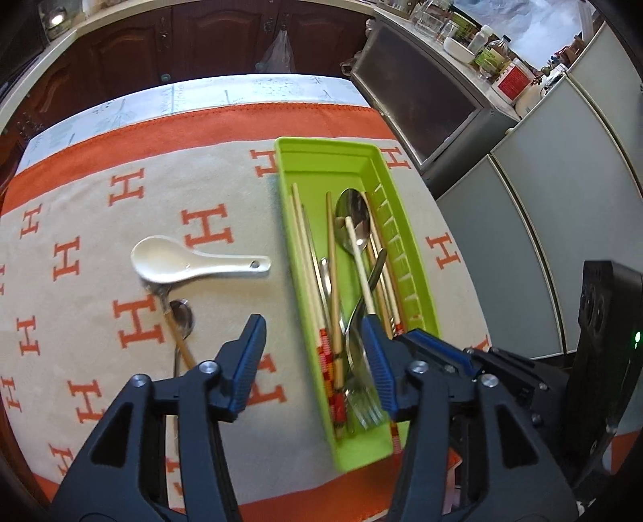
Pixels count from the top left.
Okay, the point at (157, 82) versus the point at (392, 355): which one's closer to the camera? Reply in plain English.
Out of the point at (157, 82) and the point at (392, 355), closest to the camera is the point at (392, 355).
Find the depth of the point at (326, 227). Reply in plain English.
The photo places the point at (326, 227) at a depth of 0.250 metres.
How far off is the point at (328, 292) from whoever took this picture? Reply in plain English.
The distance between the lens and the point at (328, 292) is 0.220 metres.
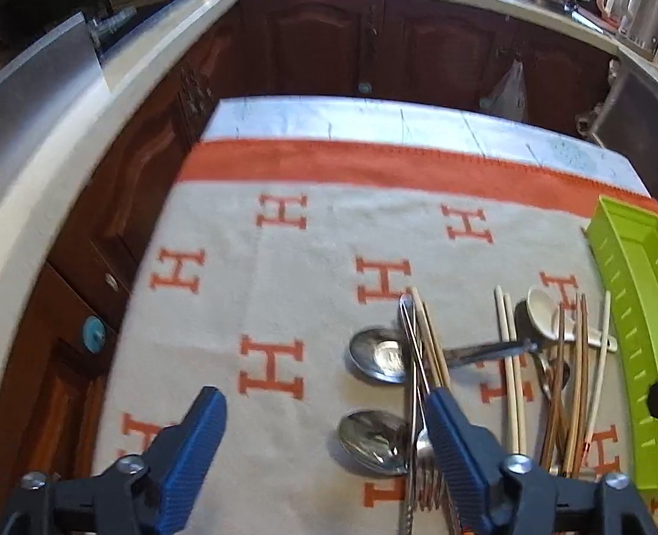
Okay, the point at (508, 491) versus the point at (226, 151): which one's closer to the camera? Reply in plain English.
Out of the point at (508, 491) and the point at (226, 151), closest to the camera is the point at (508, 491).
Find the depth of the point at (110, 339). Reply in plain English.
The photo places the point at (110, 339) at a depth of 0.350 metres.
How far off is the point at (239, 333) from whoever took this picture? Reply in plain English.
The distance between the lens and the point at (239, 333) is 0.259 metres.
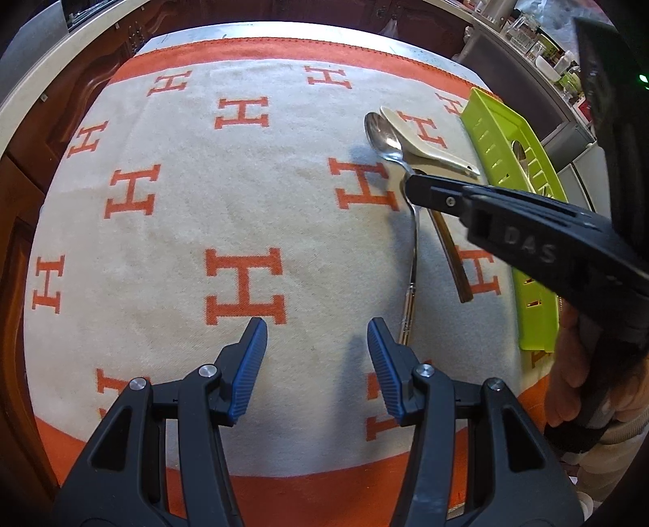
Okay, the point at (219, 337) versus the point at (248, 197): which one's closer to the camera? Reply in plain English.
Out of the point at (219, 337) and the point at (248, 197), closest to the camera is the point at (219, 337).
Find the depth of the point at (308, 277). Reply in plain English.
The photo places the point at (308, 277) at a depth of 0.145 metres.
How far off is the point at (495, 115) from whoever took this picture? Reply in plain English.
The distance between the lens and the point at (495, 115) is 0.232 metres.
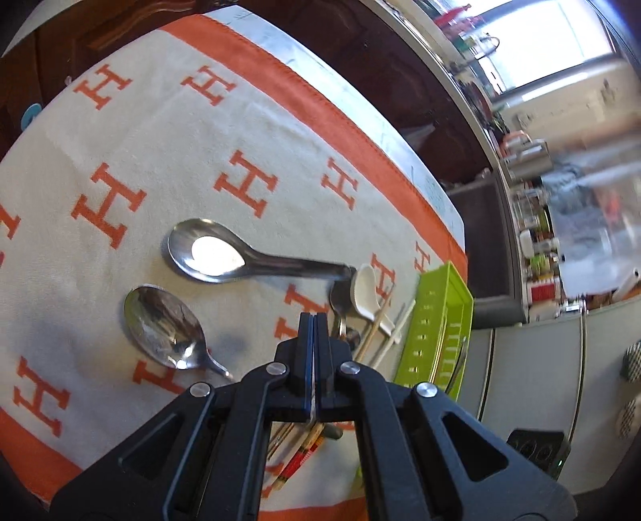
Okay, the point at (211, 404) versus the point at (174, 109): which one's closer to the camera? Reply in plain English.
Out of the point at (211, 404) and the point at (174, 109), closest to the camera is the point at (211, 404).
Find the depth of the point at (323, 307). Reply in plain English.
The photo places the point at (323, 307) at a depth of 0.197 metres.
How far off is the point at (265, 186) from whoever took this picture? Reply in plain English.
The distance between the lens and the point at (265, 186) is 0.187 metres.
